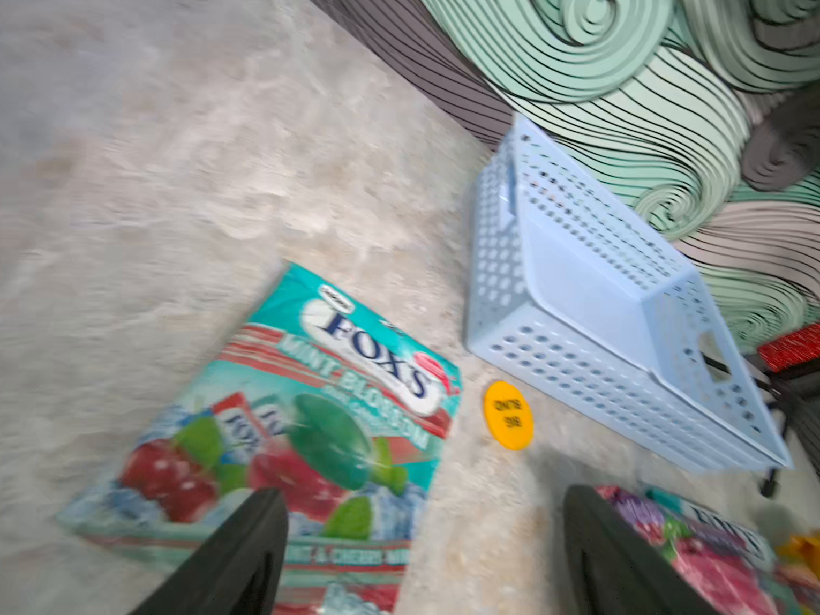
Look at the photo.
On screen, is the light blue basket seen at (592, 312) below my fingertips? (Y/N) N.
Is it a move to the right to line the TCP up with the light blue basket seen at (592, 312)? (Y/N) Y.
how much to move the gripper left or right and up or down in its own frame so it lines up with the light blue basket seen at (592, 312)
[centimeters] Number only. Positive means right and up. [20.7, -12.5]
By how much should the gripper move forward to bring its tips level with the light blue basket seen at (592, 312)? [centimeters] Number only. 32.4
